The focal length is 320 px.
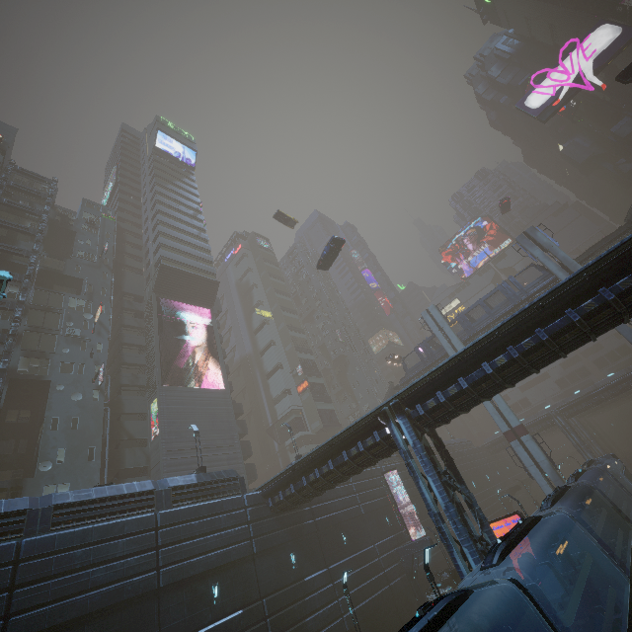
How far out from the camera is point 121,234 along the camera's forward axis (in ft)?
171

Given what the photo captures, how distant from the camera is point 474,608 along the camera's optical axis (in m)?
8.33

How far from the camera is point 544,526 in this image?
13945 millimetres

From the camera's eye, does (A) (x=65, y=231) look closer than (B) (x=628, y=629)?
No

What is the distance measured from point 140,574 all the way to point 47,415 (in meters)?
20.1

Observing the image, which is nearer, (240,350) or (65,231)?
(65,231)

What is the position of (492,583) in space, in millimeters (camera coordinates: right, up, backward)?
(4768, -7225, -8547)

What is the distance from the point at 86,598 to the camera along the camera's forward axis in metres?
14.7

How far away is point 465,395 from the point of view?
614 inches

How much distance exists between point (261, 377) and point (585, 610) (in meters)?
61.0

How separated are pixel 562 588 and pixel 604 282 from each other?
1085cm

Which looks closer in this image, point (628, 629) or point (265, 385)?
point (628, 629)

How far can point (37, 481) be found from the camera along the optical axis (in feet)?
83.8

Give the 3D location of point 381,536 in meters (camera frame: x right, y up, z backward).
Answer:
(6.01, -20.20, -28.92)

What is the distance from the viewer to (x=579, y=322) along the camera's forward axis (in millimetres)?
12922

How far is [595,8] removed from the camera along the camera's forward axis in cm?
4581

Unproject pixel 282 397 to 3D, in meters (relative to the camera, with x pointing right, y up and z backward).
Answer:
(-6.62, -16.31, -63.28)

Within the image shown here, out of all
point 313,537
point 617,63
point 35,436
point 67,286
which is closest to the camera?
point 313,537

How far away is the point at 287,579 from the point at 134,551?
10.3 metres

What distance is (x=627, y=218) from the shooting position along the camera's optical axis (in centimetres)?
3173

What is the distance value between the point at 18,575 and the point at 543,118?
73.6 metres

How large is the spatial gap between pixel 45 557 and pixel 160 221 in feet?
154

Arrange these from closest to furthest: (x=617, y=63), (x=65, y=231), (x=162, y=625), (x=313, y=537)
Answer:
(x=162, y=625), (x=313, y=537), (x=65, y=231), (x=617, y=63)
